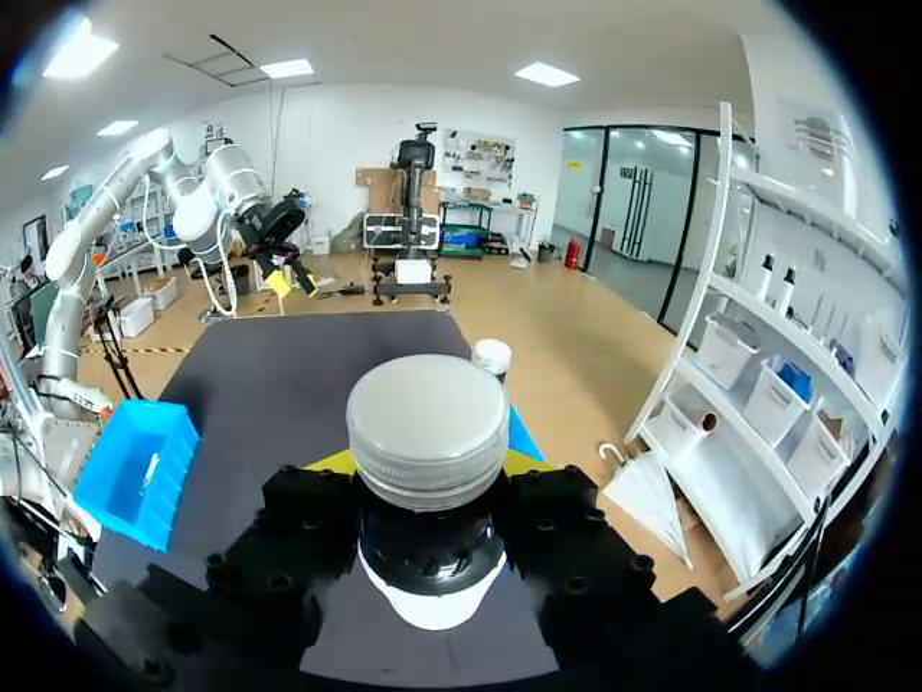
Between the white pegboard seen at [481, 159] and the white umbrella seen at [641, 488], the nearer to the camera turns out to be the white umbrella.
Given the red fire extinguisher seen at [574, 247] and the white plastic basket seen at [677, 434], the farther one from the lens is the red fire extinguisher.
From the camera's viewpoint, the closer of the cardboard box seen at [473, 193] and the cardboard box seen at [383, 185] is the cardboard box seen at [383, 185].
